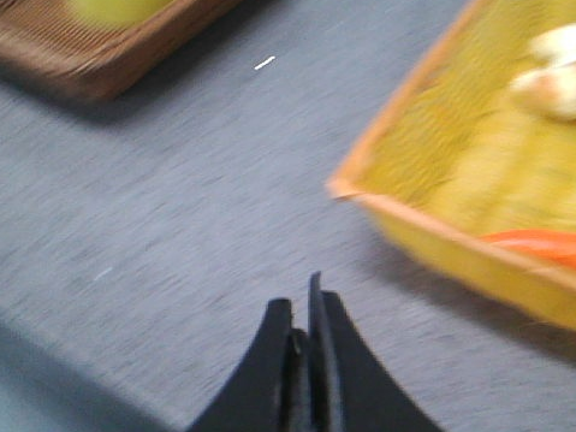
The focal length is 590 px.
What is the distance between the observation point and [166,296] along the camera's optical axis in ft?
1.205

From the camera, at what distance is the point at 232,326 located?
352 millimetres

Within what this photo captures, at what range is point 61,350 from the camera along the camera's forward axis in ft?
1.138

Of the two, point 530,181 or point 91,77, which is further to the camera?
point 91,77

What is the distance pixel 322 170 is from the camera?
435 millimetres

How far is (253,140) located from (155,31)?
0.368ft

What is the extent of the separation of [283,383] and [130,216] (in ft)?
1.134

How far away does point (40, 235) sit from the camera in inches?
15.81

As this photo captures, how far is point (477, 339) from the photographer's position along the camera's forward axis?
0.343 metres

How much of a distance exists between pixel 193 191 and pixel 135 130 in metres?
0.086

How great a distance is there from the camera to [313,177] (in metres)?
0.431

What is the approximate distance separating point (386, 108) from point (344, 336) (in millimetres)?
292

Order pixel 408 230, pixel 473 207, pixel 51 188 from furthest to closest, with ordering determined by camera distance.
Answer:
pixel 51 188 → pixel 473 207 → pixel 408 230

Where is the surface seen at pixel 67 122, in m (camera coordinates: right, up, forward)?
(-0.177, 0.076, 0.478)

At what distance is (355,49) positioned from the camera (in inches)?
21.22

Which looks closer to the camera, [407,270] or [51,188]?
[407,270]

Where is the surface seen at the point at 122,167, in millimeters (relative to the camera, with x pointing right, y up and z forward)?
(-124, 36, 442)

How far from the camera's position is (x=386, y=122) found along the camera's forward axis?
357 millimetres

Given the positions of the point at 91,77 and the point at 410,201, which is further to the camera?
the point at 91,77

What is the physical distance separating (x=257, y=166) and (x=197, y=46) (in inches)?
6.79

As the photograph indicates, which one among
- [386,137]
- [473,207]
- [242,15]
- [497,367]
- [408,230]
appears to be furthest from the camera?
[242,15]

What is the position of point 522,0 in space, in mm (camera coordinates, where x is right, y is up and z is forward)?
(201, 185, 499)

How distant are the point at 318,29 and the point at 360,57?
0.059 meters
